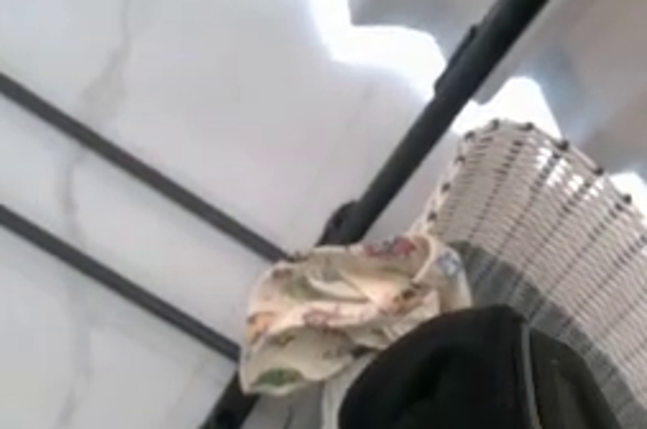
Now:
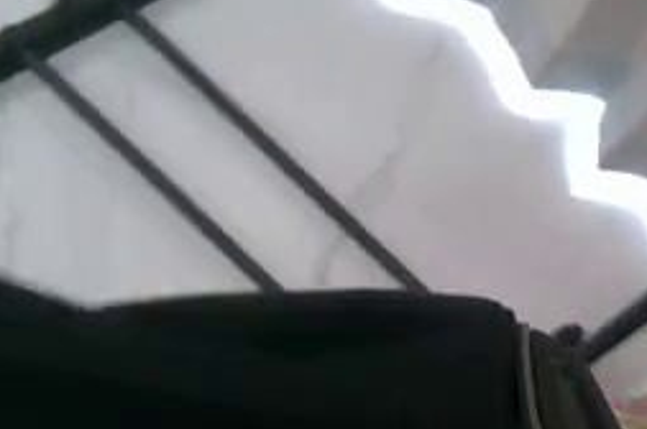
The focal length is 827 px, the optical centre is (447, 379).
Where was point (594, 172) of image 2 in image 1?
[349, 30]
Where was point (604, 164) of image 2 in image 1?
[358, 20]
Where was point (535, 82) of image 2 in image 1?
out of view
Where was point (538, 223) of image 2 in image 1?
[296, 99]
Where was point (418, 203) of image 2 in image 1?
[160, 97]
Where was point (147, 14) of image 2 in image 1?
out of view
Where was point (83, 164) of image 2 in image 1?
out of view
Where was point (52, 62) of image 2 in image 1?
out of view
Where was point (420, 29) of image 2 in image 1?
out of view
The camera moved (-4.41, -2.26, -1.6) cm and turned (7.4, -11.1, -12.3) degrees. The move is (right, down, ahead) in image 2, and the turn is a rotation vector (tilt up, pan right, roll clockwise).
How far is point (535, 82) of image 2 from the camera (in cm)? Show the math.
Same point in image 1: out of view, so can't triangulate
Depth ≈ 128.4 cm
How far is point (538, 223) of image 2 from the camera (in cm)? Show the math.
Same point in image 1: (296, 99)
Lens distortion: small
Corrected for the turn = (296, 99) rotated by (-7.4, 11.1, 12.3) degrees = (508, 208)
Disparity in x = 508 - 538 = -30 px
Pixels from centre = 508 - 447 = 61 px
Depth = (focal length × move right - pixels from centre × move ahead) / disparity = (827 × (-4.41) - 61 × (-1.6)) / (-30) = (-3647.07 - (-97.6)) / (-30) = -3549.47 / (-30) = 118.3 cm
